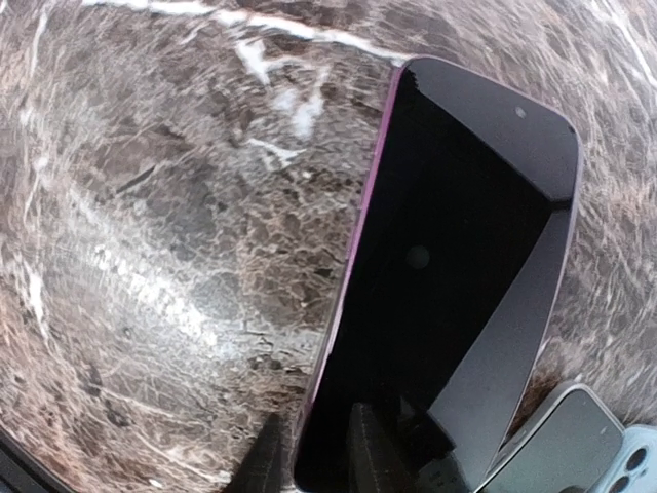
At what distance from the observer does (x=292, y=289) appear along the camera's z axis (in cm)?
11.1

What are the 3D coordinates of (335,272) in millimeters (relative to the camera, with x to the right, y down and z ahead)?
(5, 8, 112)

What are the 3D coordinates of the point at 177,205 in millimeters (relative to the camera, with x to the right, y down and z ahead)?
(-47, -14, 109)

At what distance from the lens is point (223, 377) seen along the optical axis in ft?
0.366

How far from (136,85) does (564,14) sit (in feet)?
0.615

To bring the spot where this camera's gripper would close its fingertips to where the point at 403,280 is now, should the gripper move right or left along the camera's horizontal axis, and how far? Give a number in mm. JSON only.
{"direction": "right", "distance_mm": 24}

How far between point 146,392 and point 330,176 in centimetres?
10.1

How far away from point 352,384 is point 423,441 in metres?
0.034

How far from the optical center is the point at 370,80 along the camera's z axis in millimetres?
110

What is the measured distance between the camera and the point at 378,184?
9.7cm

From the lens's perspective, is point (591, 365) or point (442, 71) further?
point (591, 365)

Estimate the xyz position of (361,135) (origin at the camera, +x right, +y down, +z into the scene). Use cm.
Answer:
(1.4, -3.7, 11.0)

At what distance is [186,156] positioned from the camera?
0.354 ft

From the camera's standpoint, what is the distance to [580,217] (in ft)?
0.377

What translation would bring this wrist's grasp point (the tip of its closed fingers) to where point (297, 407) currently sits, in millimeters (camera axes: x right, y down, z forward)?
(-8, 3, 20)

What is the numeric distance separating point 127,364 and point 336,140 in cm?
10.7

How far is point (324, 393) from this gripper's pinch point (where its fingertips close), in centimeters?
1.0

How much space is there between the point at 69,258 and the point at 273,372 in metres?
0.086

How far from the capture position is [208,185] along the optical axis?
10.9 cm

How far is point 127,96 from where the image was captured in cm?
10.6

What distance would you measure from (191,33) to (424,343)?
132 millimetres

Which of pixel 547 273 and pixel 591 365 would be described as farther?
pixel 591 365

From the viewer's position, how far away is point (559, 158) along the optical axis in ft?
0.316

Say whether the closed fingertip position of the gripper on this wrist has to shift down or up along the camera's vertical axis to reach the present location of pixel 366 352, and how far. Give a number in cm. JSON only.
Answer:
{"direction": "up", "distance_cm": 2.1}
